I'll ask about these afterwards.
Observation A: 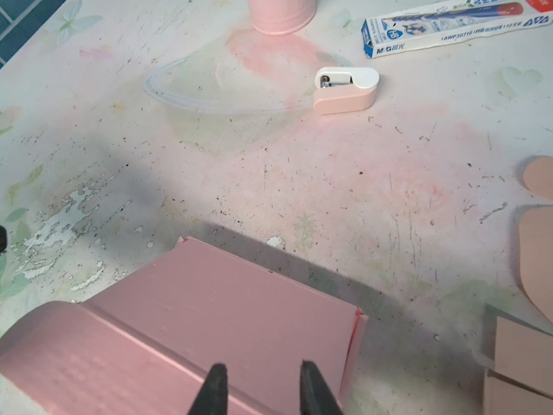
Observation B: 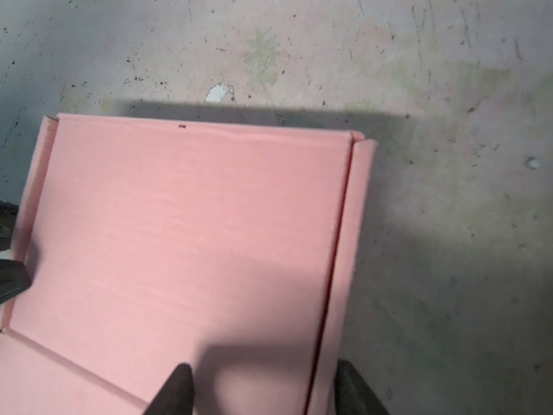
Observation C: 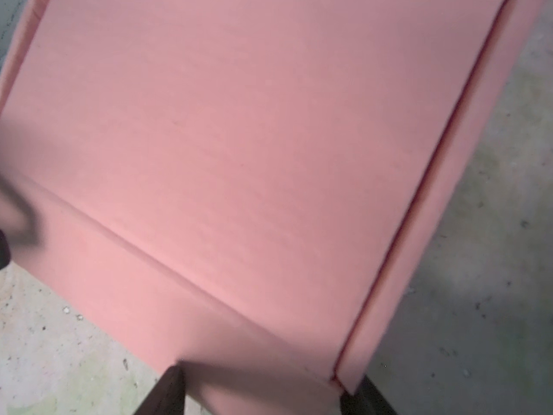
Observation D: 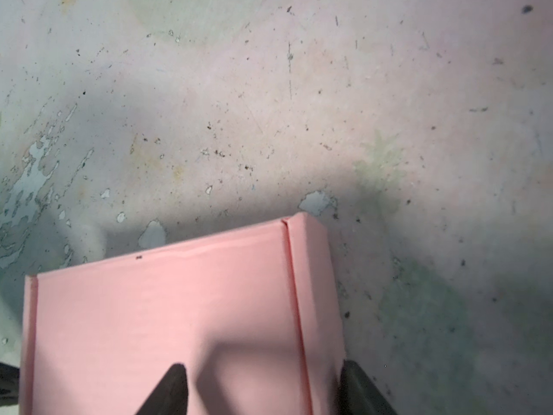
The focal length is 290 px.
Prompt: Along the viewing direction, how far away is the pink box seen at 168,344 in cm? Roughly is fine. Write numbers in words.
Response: eleven centimetres

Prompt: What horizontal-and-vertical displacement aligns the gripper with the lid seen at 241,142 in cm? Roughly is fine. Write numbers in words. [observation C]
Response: zero centimetres to the left; seven centimetres up

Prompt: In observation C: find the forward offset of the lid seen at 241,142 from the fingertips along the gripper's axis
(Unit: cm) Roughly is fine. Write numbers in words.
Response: two centimetres

